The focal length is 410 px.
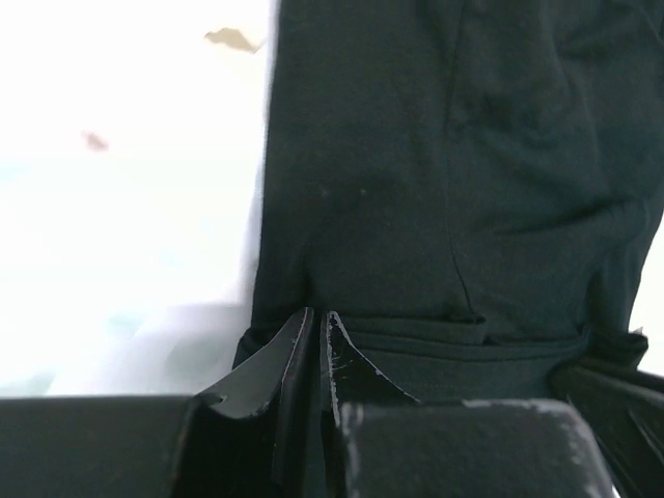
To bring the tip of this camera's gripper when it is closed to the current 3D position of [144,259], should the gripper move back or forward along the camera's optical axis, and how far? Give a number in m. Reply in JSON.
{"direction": "back", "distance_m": 0.020}

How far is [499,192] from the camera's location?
19.0 centimetres

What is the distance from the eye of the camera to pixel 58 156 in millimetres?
114

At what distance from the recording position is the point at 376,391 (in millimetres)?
77

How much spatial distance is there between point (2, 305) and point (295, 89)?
112 millimetres

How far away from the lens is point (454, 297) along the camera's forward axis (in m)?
0.186

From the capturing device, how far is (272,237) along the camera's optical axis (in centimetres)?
14.6

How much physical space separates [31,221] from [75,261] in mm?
16

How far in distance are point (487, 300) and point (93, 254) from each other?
0.165m

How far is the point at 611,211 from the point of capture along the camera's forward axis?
21.8cm

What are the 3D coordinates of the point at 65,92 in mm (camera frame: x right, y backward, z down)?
(-76, -112, -45)

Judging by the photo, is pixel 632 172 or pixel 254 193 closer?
pixel 254 193

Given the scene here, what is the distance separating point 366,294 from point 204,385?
2.77 inches

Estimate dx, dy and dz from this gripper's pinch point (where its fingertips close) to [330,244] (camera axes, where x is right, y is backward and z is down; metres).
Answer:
(0.005, -0.010, -0.028)

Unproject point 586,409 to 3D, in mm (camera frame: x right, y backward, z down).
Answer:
(123, -199, 78)

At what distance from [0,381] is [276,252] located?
0.296 ft

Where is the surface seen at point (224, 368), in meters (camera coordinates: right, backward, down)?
(-0.041, -0.146, 0.042)

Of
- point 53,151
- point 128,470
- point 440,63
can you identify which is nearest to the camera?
point 128,470

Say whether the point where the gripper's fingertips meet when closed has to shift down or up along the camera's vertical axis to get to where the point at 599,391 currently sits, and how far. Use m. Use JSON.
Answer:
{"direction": "down", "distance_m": 0.044}

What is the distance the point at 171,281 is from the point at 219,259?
0.055ft

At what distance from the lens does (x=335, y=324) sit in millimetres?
127

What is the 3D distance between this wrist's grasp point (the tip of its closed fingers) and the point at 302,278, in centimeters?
1.7

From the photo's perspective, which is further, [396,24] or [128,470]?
[396,24]

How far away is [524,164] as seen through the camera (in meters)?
0.193

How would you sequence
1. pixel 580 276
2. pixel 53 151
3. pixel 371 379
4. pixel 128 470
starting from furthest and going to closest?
pixel 580 276, pixel 53 151, pixel 371 379, pixel 128 470

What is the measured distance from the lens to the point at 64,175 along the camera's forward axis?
11.5 cm

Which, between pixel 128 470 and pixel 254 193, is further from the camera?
pixel 254 193
